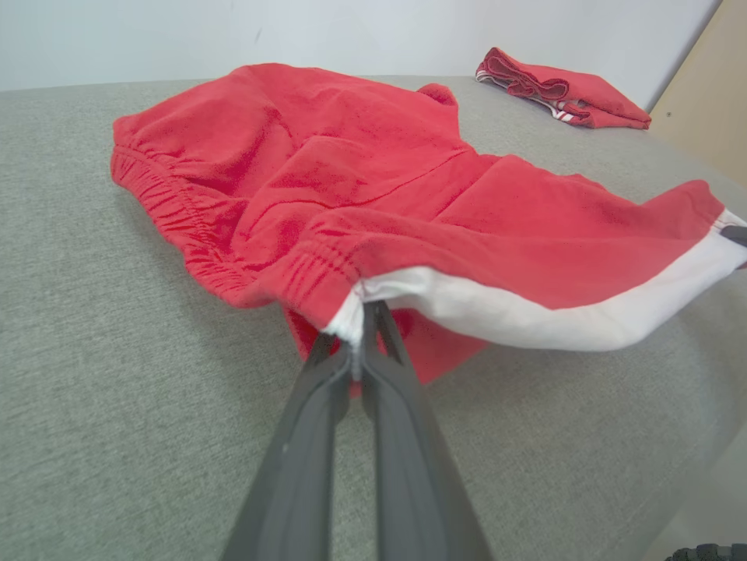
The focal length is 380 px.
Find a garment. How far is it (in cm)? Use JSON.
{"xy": [351, 179], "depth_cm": 23.8}
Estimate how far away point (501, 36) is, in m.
0.73
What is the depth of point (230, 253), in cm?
17.6
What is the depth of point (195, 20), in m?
0.48
